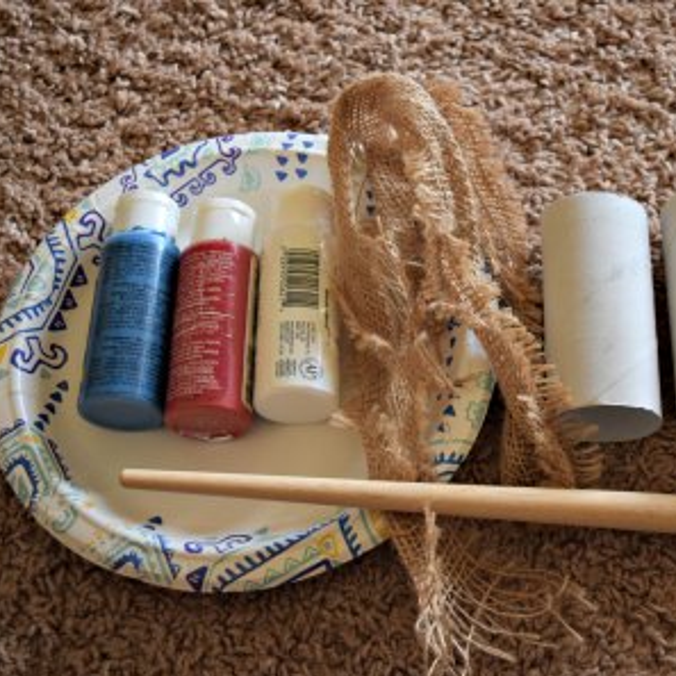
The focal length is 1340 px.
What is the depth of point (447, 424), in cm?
52.6
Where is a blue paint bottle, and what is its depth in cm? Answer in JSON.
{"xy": [133, 317], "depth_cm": 52.2}
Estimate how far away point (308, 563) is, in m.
0.51
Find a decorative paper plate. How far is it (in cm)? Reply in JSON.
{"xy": [96, 456], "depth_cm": 53.6}
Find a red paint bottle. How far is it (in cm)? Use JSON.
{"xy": [215, 326], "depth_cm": 51.9}
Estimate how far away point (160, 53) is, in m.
0.63
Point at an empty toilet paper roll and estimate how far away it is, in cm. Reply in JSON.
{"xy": [602, 312], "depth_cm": 51.5}
